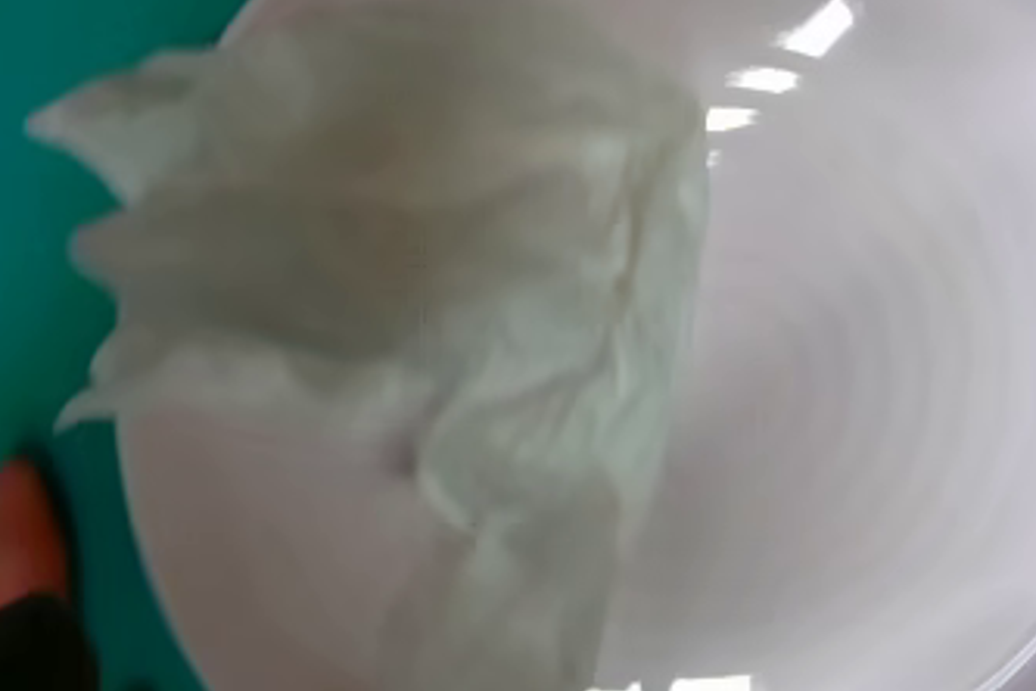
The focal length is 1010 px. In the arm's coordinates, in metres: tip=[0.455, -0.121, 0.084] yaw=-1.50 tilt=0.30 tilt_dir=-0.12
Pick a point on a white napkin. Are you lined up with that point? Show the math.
White napkin: at (406, 175)
Where the gripper would land: (549, 439)
Error right in the image ≈ -0.021 m
Error up in the image ≈ 0.041 m
Image right, in the arm's axes = (cos(yaw), sin(yaw)) = (cos(-1.50), sin(-1.50)) = (0.071, -0.997)
Image up, in the arm's axes = (-sin(yaw), cos(yaw)) = (0.997, 0.071)
Move = error right × image right + error up × image up = -0.021 × (0.071, -0.997) + 0.041 × (0.997, 0.071) = (0.039, 0.024) m
New position = tip + move = (0.455, -0.121) + (0.039, 0.024) = (0.494, -0.097) m
Distance to move = √(0.039² + 0.024²) = 0.046 m
Lined up (within 0.02 m)? 0.046 ≥ 0.02, so no
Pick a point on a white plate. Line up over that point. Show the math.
White plate: at (1000, 396)
Where the gripper would land: (549, 439)
Error right in the image ≈ 0.075 m
Error up in the image ≈ 0.005 m
Image right, in the arm's axes = (cos(yaw), sin(yaw)) = (cos(-1.50), sin(-1.50)) = (0.071, -0.997)
Image up, in the arm's axes = (-sin(yaw), cos(yaw)) = (0.997, 0.071)
Move = error right × image right + error up × image up = 0.075 × (0.071, -0.997) + 0.005 × (0.997, 0.071) = (0.010, -0.074) m
New position = tip + move = (0.455, -0.121) + (0.010, -0.074) = (0.465, -0.195) m
Distance to move = √(0.010² + (-0.074)²) = 0.075 m
Lined up before the move (within 0.02 m)? 0.075 ≥ 0.02, so no
